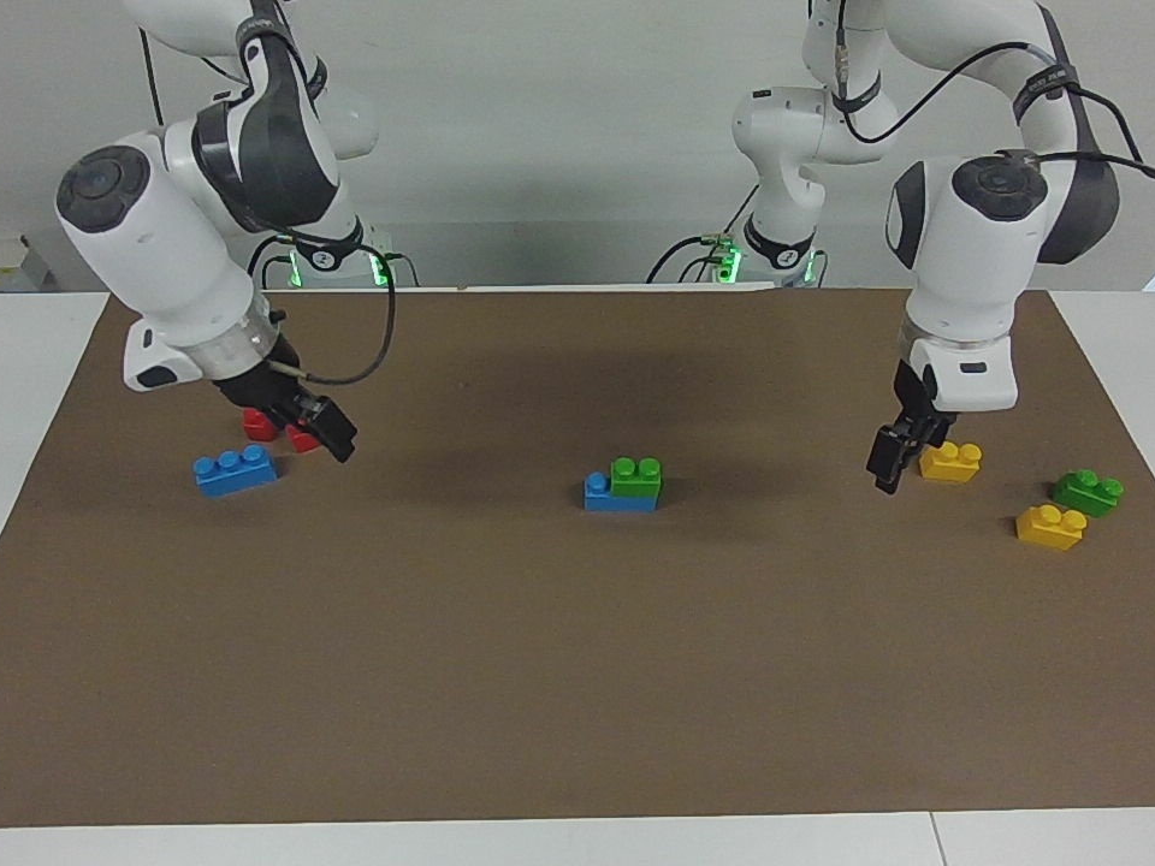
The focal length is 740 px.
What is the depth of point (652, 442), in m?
1.072
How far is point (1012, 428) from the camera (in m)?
1.094
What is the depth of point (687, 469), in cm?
104.2
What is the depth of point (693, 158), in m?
1.771
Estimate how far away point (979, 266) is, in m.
0.586
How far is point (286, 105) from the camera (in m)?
0.575
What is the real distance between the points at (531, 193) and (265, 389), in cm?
132.3
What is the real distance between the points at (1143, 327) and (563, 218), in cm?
123.7
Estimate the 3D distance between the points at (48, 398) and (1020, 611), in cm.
137.5
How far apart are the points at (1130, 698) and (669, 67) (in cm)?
138.6
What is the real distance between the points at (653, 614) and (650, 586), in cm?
3.7
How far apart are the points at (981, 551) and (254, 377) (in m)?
0.908
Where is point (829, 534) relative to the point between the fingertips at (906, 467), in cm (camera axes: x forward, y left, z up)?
16.5, 2.6, -9.7
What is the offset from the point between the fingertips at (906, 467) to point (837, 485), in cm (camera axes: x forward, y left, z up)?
20.6, -0.1, -3.5
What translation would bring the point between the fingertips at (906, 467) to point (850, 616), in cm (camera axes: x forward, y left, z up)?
10.0, 2.4, -19.0
